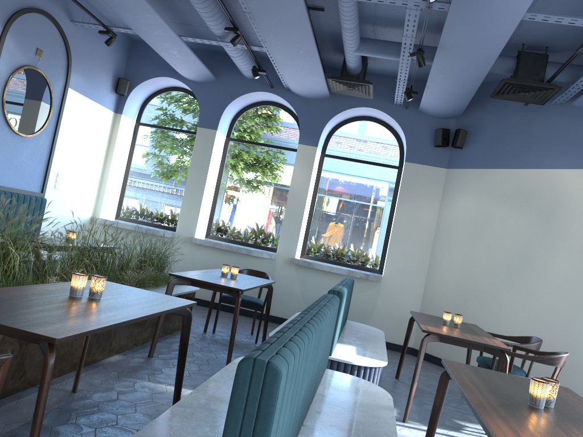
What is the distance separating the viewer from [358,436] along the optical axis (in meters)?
2.30

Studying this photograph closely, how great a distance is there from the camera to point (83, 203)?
303 inches

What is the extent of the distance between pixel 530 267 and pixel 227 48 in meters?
4.65

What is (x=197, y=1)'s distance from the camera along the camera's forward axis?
17.6 feet

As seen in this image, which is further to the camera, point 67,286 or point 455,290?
point 455,290

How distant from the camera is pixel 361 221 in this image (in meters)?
7.83

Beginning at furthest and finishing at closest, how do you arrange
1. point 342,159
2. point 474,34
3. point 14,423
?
point 342,159, point 474,34, point 14,423

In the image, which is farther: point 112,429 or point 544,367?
point 544,367

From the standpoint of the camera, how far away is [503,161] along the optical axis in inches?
256

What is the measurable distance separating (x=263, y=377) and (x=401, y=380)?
14.9 feet

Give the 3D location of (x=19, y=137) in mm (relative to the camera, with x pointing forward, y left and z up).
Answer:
(6121, 3303, 977)

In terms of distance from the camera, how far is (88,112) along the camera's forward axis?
291 inches

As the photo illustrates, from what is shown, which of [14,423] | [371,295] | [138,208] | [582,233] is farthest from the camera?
[138,208]

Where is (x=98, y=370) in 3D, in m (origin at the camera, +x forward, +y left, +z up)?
(3.84, 1.47, -1.15)

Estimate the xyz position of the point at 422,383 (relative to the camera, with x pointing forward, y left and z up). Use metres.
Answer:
(5.53, -1.44, -1.80)

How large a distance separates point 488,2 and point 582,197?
279 cm

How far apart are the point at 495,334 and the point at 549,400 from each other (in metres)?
3.17

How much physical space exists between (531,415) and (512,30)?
3.54 metres

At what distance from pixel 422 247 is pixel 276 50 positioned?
337cm

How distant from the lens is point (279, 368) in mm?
1298

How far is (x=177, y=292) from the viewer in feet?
17.6

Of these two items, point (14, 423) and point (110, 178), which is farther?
point (110, 178)

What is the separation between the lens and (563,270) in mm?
5636
